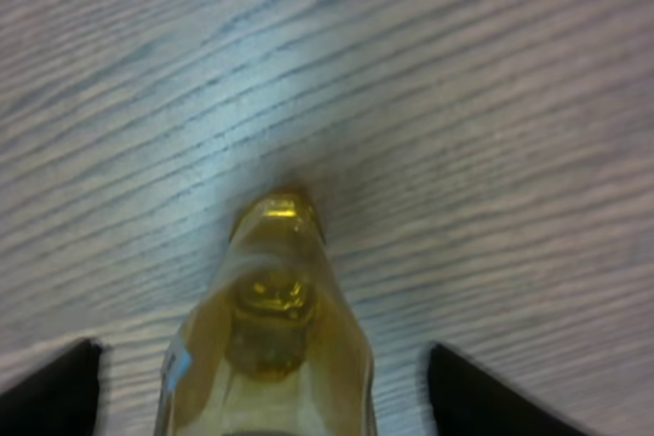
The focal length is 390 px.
> The gripper tips — how far from the bottle at <268, 369>? In cm, please.
2.2
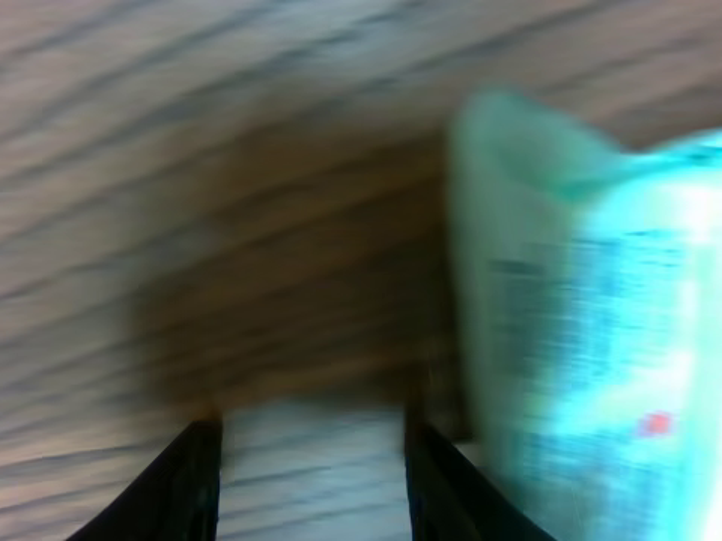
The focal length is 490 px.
> The gripper tips — how far from the green packet at <634, 262>? In cm, please.
6.7
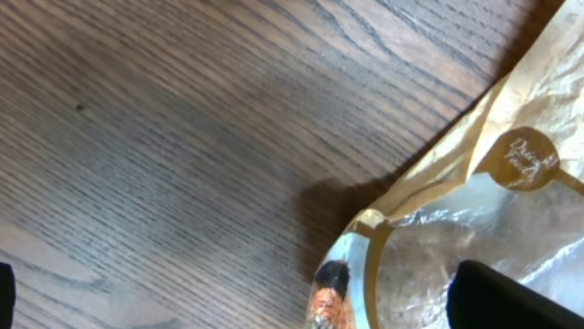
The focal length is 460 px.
> The gripper tips — how far from the brown snack bag at <532, 196>? In cm, please.
12.7
